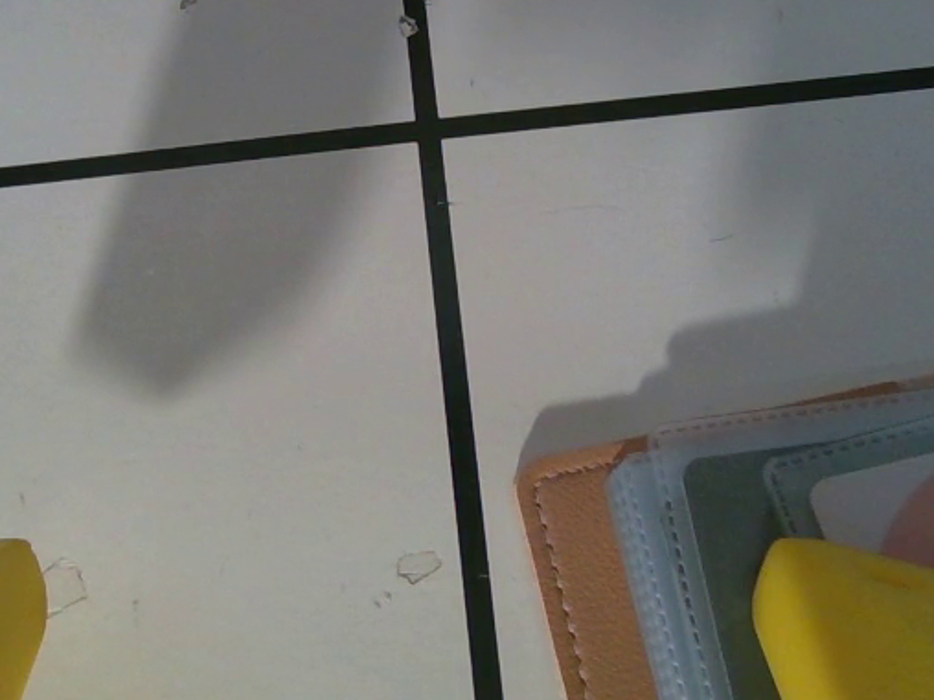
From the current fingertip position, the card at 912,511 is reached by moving 66 mm right, 8 mm up and 3 mm forward.
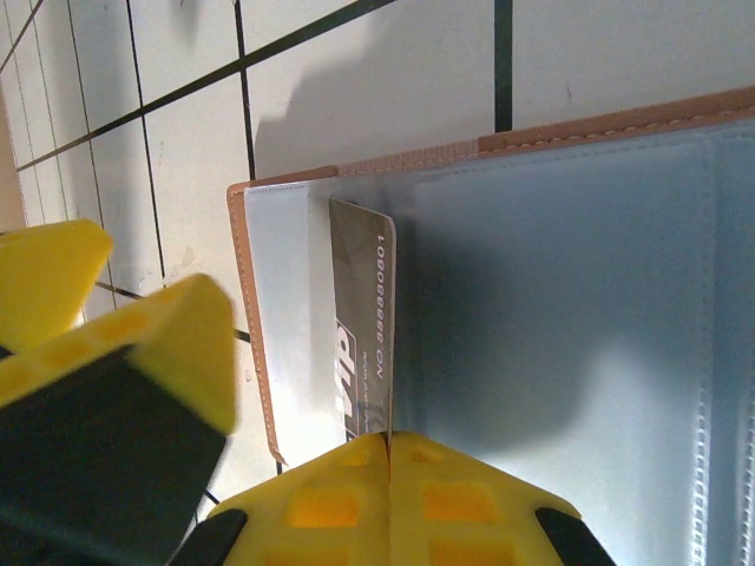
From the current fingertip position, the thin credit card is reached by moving 5 mm left, 39 mm up and 24 mm forward.
